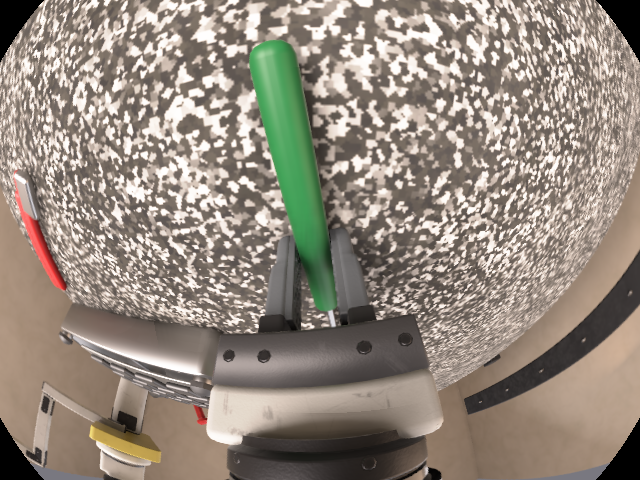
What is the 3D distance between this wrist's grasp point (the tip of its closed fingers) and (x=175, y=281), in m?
0.119

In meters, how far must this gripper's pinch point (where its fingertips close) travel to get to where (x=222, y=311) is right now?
0.114

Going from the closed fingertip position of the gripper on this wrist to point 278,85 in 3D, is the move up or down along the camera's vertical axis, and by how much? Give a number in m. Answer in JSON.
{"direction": "up", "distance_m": 0.054}

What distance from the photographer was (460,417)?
85.51 inches

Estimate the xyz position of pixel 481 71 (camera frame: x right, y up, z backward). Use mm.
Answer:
(80, 84, -65)

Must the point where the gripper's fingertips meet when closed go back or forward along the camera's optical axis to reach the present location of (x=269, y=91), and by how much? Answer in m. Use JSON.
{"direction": "back", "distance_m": 0.068}

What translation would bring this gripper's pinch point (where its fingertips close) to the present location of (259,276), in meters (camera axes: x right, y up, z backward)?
(-0.039, -0.024, -0.017)

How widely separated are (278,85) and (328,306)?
0.129 meters

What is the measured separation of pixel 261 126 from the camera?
3.39 inches

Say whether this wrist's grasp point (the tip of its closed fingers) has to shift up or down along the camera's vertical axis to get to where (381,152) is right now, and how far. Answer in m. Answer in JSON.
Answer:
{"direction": "up", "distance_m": 0.043}

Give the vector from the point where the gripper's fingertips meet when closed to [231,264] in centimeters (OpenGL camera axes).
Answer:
(-5.6, -1.5, -0.9)

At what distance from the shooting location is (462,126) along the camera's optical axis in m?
0.086

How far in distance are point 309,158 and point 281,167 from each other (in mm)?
12

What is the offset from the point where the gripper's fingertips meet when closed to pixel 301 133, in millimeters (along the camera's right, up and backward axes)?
(-4, 41, 56)

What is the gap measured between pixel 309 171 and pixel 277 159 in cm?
1.4

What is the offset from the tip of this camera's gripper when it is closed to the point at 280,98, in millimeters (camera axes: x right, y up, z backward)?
(-11, 50, 66)

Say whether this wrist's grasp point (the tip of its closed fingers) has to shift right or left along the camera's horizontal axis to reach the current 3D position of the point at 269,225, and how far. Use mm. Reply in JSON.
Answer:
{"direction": "left", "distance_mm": 25}

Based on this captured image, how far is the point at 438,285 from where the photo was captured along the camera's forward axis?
169 millimetres

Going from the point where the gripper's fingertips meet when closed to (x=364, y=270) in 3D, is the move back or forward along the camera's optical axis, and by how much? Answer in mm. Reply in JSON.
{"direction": "forward", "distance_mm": 19}

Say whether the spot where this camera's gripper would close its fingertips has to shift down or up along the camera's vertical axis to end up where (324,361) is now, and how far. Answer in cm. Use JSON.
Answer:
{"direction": "down", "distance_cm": 3.5}
